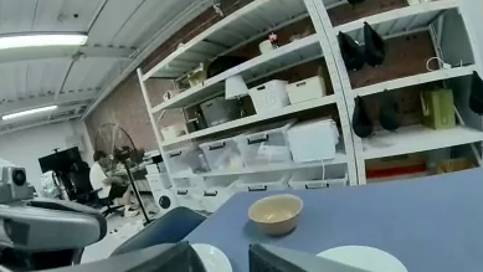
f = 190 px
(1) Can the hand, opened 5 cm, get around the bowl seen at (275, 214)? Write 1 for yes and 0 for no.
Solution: 0
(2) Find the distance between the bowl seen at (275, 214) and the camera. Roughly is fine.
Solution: roughly 43 cm
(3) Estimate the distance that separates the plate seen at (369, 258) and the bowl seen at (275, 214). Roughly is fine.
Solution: roughly 23 cm
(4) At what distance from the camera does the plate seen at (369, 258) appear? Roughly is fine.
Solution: roughly 21 cm
